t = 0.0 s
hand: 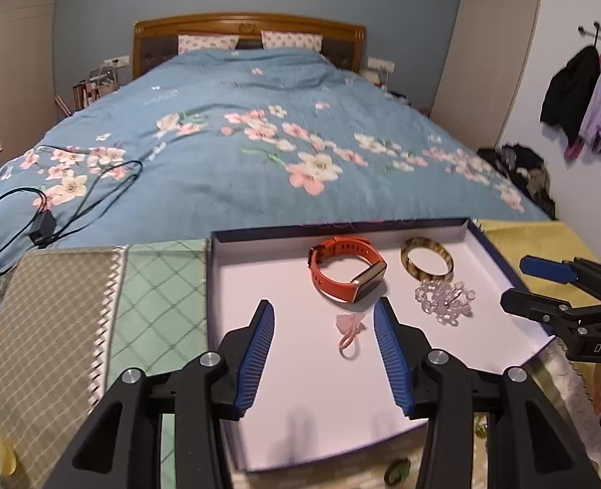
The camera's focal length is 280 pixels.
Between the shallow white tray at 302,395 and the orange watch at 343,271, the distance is 120 mm.
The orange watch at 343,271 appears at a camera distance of 249 mm.
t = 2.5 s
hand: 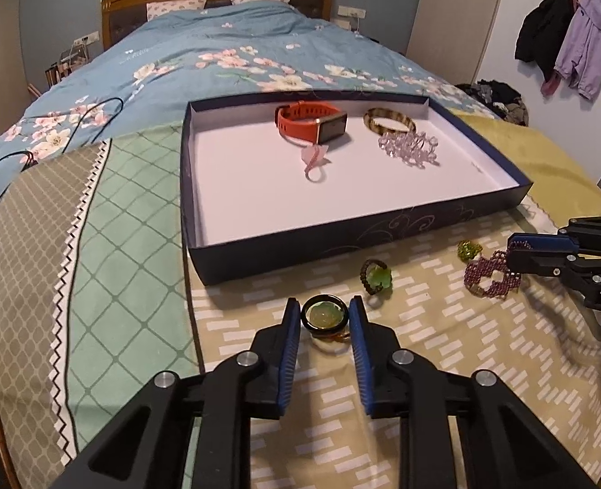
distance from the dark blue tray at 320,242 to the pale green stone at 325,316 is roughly 40 mm
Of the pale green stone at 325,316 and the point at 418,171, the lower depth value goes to the pale green stone at 325,316.
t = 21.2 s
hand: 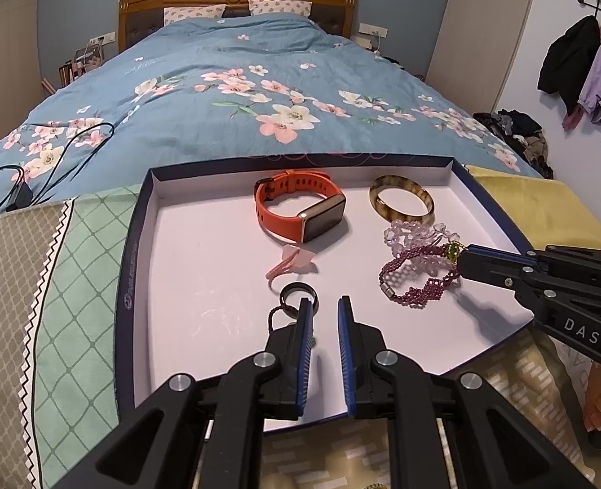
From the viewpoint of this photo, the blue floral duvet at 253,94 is 505 mm away.
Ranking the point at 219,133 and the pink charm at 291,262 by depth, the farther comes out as the point at 219,133.
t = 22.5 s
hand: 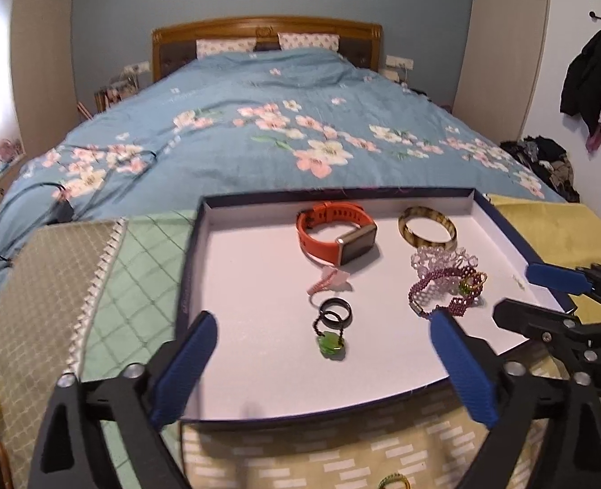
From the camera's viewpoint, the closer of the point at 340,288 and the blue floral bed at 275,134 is the point at 340,288.
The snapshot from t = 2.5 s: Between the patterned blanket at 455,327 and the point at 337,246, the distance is 84 mm.
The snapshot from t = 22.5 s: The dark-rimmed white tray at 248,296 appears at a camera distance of 193 mm.
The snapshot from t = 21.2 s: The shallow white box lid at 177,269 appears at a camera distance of 167 mm.
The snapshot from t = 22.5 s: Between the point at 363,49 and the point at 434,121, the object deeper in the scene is the point at 363,49.
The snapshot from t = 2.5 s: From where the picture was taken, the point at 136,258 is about 148 mm away.
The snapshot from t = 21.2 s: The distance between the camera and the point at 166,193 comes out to 201 mm.
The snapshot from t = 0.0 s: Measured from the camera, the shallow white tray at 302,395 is 164 mm away.
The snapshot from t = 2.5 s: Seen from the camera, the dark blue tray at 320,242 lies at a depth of 146 mm.
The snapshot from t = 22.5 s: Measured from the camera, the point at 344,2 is 1496 mm away.
